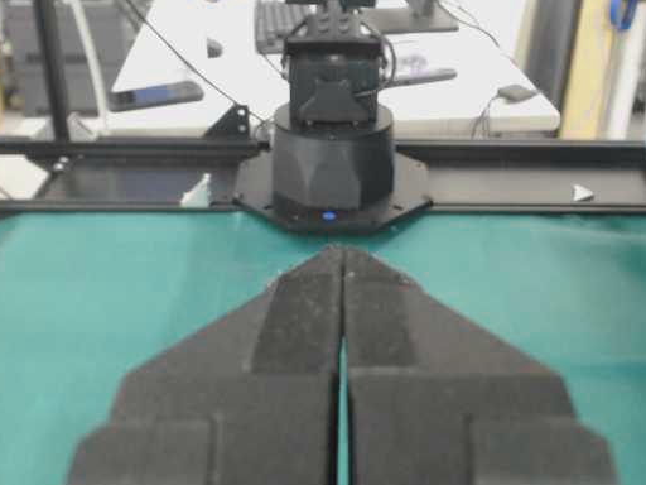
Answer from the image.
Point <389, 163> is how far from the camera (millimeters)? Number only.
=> 789
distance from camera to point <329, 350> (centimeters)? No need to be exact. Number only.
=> 11
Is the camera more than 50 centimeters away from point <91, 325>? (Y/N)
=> Y
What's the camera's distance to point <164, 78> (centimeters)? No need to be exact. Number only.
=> 115
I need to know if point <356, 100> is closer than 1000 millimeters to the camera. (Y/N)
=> Y
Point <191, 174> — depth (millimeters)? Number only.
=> 894
